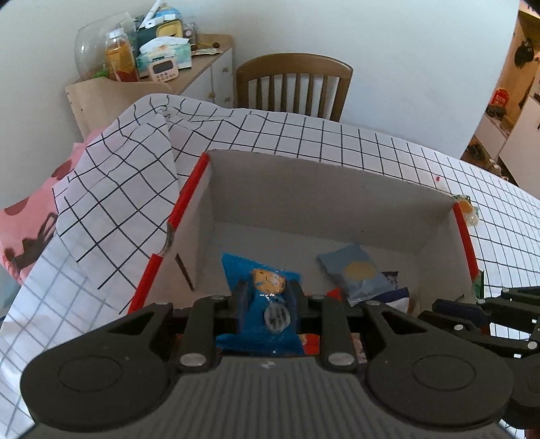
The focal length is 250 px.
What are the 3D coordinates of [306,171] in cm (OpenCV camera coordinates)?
(3.8, -5.3, 24.4)

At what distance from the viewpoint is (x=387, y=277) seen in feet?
0.89

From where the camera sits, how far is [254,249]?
294 millimetres

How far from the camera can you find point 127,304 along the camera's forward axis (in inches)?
9.56

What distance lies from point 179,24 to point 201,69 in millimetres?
292

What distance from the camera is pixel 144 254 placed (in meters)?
0.28

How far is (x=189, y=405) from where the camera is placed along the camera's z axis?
0.138 ft

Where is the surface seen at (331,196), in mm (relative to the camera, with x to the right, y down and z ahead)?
(67, -30, 259)

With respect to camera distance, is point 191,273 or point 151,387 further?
point 191,273

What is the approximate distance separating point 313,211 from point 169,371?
24.2 centimetres

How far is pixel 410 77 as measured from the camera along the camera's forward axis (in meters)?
0.85

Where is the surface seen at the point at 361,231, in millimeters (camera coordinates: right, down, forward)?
(112, 7, 288)

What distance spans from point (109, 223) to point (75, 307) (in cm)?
12.1

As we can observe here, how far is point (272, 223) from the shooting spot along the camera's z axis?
0.30m

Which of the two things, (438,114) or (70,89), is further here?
(438,114)

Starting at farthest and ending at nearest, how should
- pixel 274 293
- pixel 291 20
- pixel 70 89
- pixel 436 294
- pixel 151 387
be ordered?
pixel 291 20 → pixel 70 89 → pixel 436 294 → pixel 274 293 → pixel 151 387

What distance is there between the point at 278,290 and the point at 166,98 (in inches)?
17.65

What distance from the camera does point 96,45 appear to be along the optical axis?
39.8 centimetres

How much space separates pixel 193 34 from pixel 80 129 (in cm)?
56.6

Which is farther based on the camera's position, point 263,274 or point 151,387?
point 263,274

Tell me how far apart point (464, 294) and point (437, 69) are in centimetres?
111.7

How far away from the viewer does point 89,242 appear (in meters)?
0.27

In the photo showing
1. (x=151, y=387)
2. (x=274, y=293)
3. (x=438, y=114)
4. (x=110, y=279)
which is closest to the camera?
(x=151, y=387)
